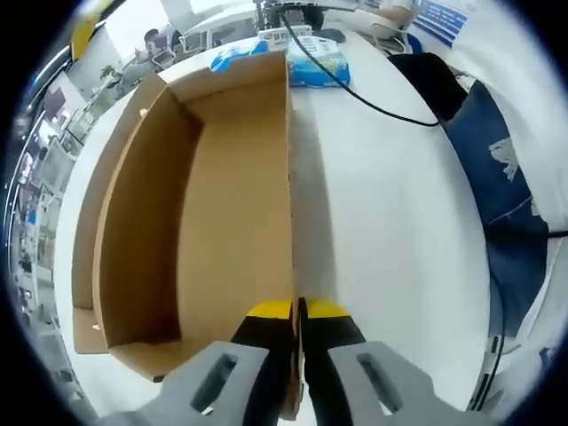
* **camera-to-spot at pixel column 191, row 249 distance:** 17.5cm
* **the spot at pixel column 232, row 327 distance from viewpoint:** 14.0cm
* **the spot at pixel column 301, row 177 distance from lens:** 19.2cm
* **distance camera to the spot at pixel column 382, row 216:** 17.2cm
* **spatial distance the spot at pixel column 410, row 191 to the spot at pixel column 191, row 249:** 24.7cm
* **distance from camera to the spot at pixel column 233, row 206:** 18.6cm
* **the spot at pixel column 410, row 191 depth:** 17.8cm
